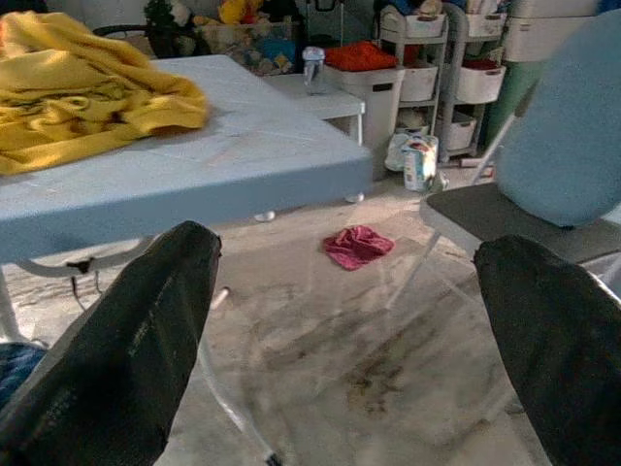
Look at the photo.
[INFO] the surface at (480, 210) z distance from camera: 929 millimeters
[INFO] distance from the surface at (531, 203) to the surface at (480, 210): 112 millimeters
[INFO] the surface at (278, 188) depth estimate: 376 millimeters
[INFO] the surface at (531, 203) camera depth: 908 millimeters
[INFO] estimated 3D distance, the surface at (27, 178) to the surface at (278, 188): 229 millimeters
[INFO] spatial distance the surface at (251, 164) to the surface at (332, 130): 138 millimeters
